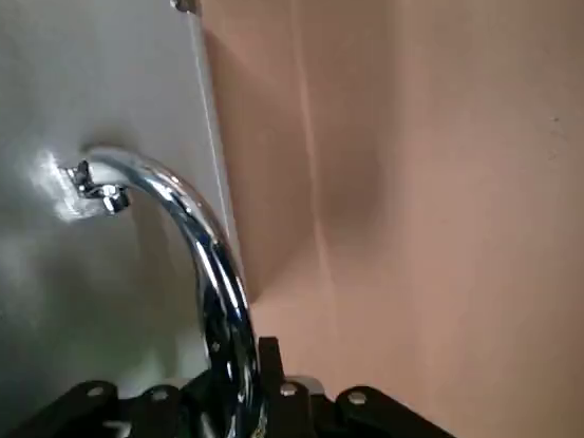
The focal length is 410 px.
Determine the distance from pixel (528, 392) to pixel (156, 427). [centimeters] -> 40.5
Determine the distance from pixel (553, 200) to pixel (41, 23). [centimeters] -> 35.5
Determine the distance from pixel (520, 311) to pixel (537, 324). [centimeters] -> 2.0
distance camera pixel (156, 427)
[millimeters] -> 89
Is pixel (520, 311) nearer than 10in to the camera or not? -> no
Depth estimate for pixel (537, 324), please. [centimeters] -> 36.4
